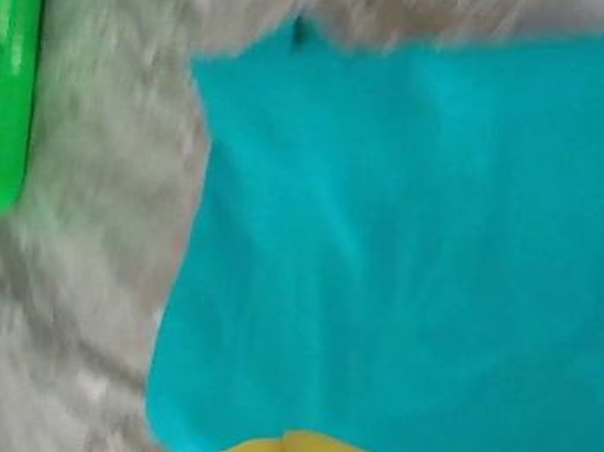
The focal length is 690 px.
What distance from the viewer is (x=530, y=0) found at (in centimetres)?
22.0

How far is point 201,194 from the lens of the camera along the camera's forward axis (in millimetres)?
301

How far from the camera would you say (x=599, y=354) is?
190 millimetres

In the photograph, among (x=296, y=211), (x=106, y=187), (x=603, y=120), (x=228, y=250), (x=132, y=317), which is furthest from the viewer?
(x=106, y=187)

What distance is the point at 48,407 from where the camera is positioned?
0.440 metres

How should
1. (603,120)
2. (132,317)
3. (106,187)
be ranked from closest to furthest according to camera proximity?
(603,120) < (132,317) < (106,187)

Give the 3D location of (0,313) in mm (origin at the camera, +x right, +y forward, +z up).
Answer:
(-223, 502, -65)

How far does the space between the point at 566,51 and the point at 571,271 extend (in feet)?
0.201

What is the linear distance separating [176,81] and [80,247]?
0.131 meters

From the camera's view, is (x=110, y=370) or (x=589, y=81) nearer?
(x=589, y=81)

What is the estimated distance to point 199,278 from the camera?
29.1 centimetres

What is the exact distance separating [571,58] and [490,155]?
3.4cm

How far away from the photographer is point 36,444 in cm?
45.0

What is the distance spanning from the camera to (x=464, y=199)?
0.211 meters

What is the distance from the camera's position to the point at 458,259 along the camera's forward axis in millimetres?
212

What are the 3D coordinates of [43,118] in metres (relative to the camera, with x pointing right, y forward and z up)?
(-0.179, 0.468, 0.074)

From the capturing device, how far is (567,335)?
0.194 m

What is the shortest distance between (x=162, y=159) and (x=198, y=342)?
0.118 meters

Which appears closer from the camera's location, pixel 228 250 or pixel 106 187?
pixel 228 250

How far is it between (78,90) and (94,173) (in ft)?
0.200

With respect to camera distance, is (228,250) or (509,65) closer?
(509,65)

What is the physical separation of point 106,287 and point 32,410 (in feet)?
0.417

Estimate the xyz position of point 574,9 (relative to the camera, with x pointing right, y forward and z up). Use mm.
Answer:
(83, 210, 66)
